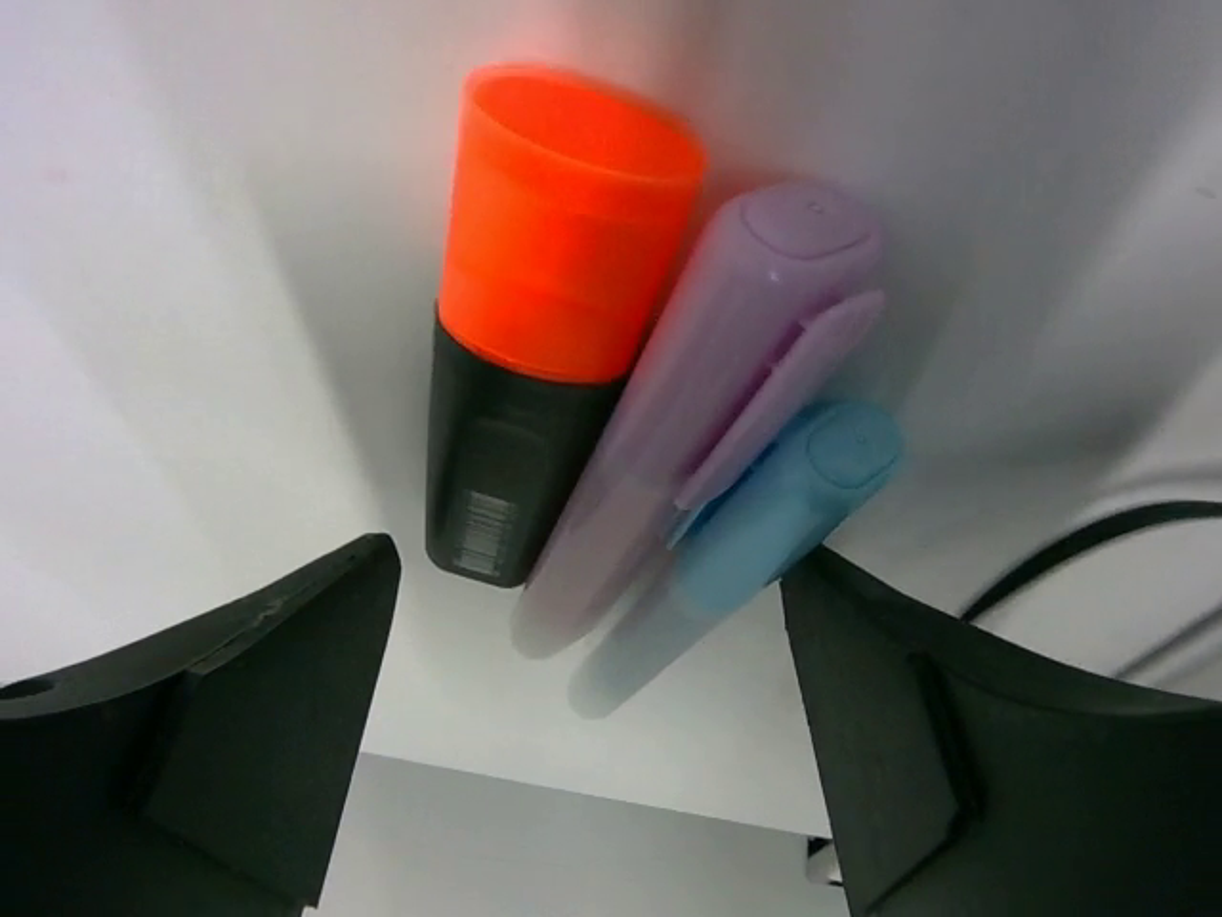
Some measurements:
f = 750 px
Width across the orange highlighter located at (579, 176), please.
About 2.5 centimetres
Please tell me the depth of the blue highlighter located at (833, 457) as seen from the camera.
About 9.9 centimetres
